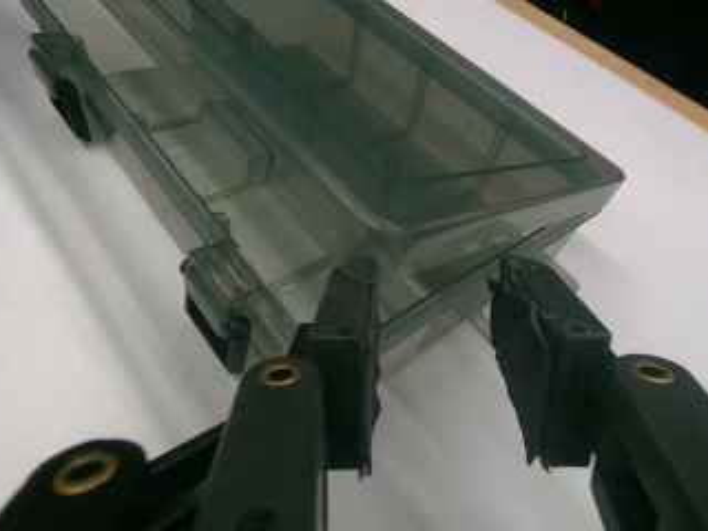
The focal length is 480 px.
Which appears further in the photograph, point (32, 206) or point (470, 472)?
point (32, 206)

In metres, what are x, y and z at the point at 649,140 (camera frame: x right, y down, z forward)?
(0.186, -0.079, 0.286)

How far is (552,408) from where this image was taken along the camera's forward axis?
0.237ft

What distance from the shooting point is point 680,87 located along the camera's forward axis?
1.35 meters

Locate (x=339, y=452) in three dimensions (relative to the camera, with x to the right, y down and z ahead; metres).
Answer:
(-0.002, 0.028, 0.073)

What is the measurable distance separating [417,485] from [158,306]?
0.10 m

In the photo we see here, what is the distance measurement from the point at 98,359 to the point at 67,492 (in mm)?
96

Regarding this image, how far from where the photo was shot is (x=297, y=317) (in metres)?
0.16

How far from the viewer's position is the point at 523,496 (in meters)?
0.13

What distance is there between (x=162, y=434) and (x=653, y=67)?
5.602 ft

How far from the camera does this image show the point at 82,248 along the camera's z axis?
0.542 ft

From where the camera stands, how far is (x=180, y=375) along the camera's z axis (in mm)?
142

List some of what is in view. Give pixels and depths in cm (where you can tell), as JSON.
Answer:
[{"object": "box", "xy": [350, 122]}, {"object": "latch", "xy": [217, 317], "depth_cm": 12.5}]

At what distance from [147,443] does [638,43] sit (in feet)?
5.85

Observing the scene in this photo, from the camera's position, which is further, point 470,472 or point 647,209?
point 647,209

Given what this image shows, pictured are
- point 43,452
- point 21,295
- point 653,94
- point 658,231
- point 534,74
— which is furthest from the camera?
point 653,94

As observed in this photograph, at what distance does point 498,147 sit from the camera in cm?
19.3

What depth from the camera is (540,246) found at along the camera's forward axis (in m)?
0.15
